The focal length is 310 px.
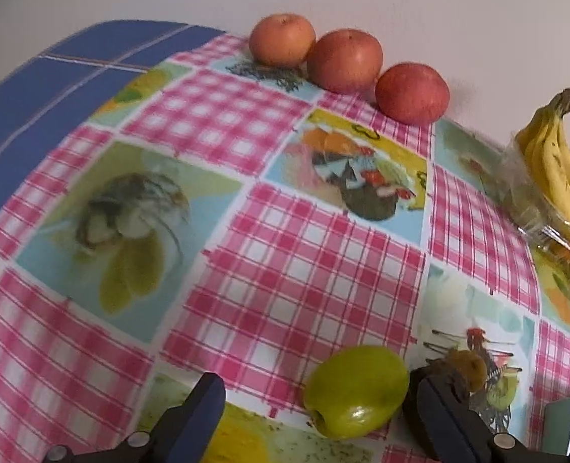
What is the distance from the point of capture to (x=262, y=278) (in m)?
0.166

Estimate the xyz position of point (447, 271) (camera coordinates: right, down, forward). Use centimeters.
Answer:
(11.2, 2.4, 19.2)

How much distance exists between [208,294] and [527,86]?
1.385 feet

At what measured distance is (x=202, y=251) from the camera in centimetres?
16.9

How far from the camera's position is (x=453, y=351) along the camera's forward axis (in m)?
0.162

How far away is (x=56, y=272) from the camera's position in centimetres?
14.3

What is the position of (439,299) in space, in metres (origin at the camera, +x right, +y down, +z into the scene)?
(0.100, 0.041, 0.179)

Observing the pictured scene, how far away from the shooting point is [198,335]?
142 millimetres

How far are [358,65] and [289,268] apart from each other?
0.745ft

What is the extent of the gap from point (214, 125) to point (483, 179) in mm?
277

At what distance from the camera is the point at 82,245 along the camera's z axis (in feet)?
0.513

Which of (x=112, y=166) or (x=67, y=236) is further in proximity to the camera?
(x=112, y=166)

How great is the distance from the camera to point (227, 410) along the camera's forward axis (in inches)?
4.86

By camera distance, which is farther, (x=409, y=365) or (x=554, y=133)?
(x=554, y=133)

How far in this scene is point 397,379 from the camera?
0.376 ft

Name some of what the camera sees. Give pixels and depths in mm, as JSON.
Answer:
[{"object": "green apple", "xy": [357, 391], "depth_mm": 108}, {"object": "tablecloth", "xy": [294, 261], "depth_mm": 176}]

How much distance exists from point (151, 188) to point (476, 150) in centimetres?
35.3

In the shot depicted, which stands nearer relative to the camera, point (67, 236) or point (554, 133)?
point (67, 236)
